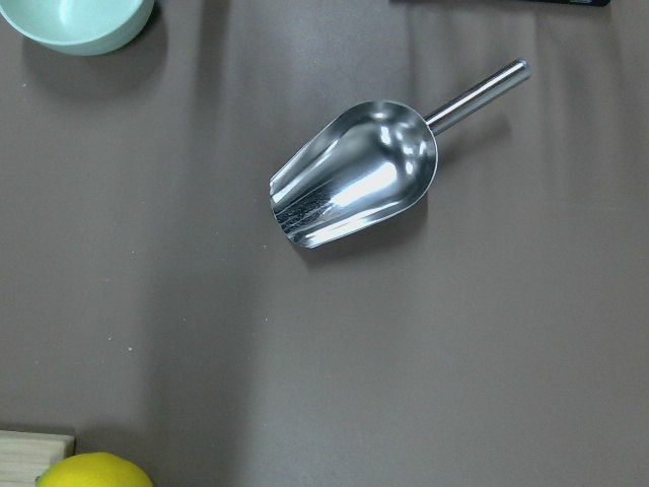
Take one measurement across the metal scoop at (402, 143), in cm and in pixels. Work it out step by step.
Actual span ~ 8.4 cm
Edges: (383, 100), (425, 194)
Apparent span = sqrt((425 - 383)**2 + (194 - 100)**2) = 103 px
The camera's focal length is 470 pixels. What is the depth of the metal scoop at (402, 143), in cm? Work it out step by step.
Depth = focal length * actual span / apparent span = 470 * 8.4 / 103 = 38.3 cm
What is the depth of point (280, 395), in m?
0.39
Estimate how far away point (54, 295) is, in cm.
40.4
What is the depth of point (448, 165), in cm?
42.1
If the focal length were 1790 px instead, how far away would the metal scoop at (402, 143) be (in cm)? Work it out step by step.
Depth = focal length * actual span / apparent span = 1790 * 8.4 / 103 = 146.0 cm
